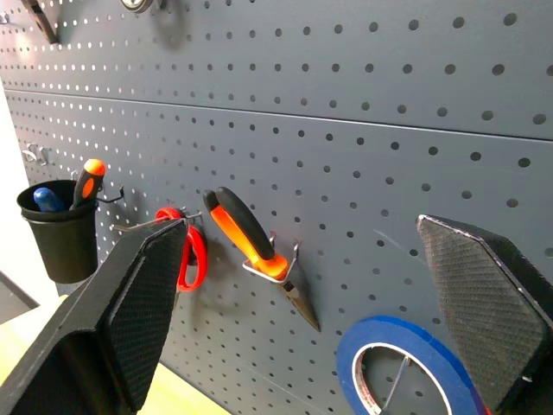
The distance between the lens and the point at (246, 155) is 0.297 meters.
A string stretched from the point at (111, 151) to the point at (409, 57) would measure 0.366 meters.
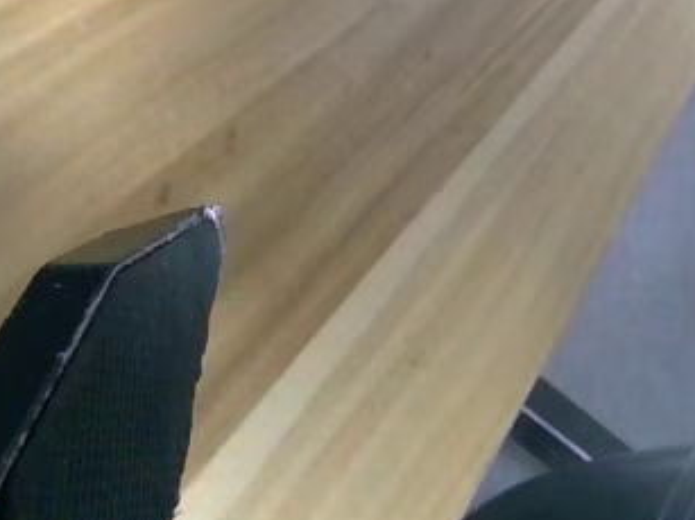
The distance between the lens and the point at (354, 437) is 0.218 meters.
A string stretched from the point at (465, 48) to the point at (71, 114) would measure 0.145 meters.
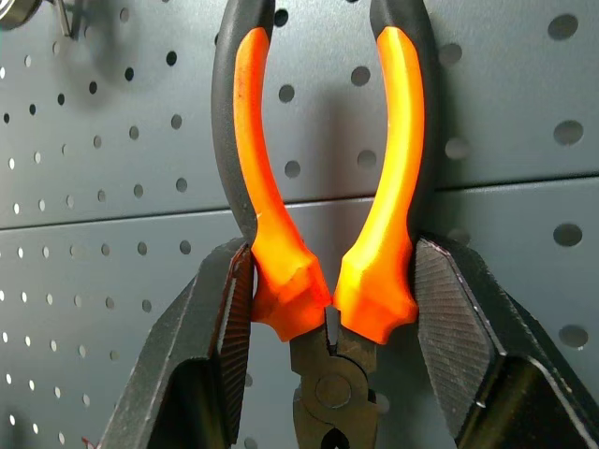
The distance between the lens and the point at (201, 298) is 0.070 meters.
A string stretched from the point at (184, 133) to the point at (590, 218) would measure 0.134 meters.
